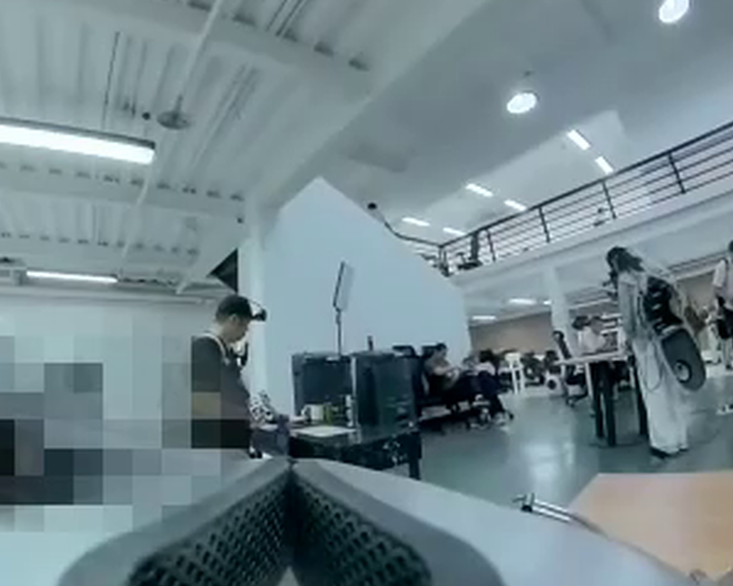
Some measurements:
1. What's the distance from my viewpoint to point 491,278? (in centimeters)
566.6 centimeters
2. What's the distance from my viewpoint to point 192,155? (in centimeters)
265.4 centimeters
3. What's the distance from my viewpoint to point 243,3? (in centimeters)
147.8 centimeters
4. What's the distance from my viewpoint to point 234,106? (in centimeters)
221.0 centimeters
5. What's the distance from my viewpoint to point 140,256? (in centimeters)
399.1 centimeters
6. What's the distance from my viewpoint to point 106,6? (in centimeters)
113.4 centimeters
